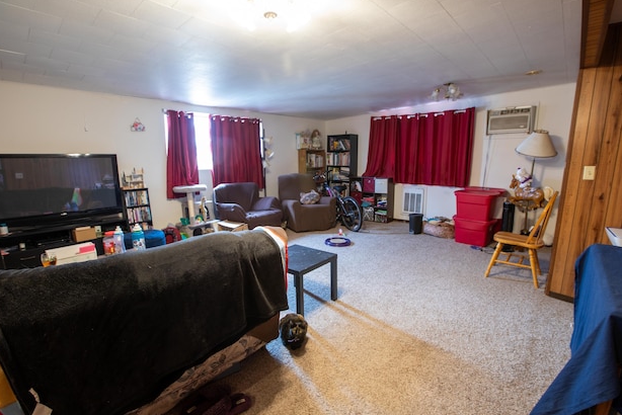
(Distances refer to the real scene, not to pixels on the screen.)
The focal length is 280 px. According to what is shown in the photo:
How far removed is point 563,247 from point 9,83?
5568 millimetres

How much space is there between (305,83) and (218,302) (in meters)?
2.72

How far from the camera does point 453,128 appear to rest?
182 inches

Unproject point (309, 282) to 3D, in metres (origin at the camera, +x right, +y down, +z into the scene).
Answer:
(-0.02, 0.77, 2.89)

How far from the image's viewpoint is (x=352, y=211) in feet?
16.2

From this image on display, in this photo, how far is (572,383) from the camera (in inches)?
40.4

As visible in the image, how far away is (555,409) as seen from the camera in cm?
104

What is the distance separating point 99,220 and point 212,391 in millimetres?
2953

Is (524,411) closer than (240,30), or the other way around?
(524,411)

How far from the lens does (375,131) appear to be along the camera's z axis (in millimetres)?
5517

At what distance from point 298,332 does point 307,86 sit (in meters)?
2.74

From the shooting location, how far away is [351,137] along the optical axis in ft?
19.2

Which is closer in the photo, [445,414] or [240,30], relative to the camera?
[445,414]

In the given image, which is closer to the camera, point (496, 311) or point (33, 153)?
point (496, 311)

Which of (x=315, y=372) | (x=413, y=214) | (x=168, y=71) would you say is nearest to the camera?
(x=315, y=372)

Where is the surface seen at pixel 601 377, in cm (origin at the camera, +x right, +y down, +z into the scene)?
(97, 57, 94)

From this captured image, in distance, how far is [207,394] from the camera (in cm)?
147

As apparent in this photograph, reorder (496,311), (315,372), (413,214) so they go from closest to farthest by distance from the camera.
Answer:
1. (315,372)
2. (496,311)
3. (413,214)

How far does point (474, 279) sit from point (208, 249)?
8.88ft

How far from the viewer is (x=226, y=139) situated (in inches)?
189

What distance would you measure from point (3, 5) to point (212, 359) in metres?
2.23

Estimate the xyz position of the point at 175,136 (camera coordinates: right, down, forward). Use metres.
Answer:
(-2.00, -1.06, 4.21)

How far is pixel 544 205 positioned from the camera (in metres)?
3.84
